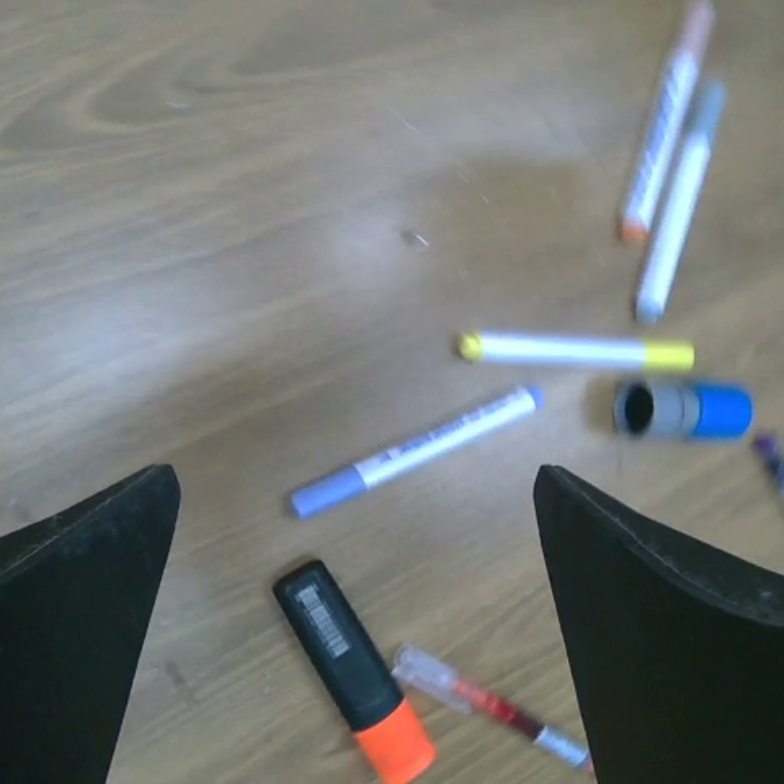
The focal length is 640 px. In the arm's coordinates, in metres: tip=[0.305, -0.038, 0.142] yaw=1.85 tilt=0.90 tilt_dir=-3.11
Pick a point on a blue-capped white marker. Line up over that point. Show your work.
Blue-capped white marker: pixel (371, 472)
Spot straight below the gripper: (279, 442)
Offset right in the image ≈ 0.038 m
Offset up in the image ≈ -0.014 m
Image right, in the arm's axes = (cos(yaw), sin(yaw)) = (cos(1.85), sin(1.85)) = (-0.276, 0.961)
Image up, in the arm's axes = (-sin(yaw), cos(yaw)) = (-0.961, -0.276)
Move = offset right * image right + offset up * image up = 0.038 * (-0.276, 0.961) + (-0.014) * (-0.961, -0.276) = (0.003, 0.040) m
Target = tip + move = (0.305, -0.038) + (0.003, 0.040) = (0.308, 0.002) m
Length of the move = sqrt(0.003^2 + 0.040^2) = 0.040 m
Lined up already (within 0.02 m)? 0.040 >= 0.02, so no
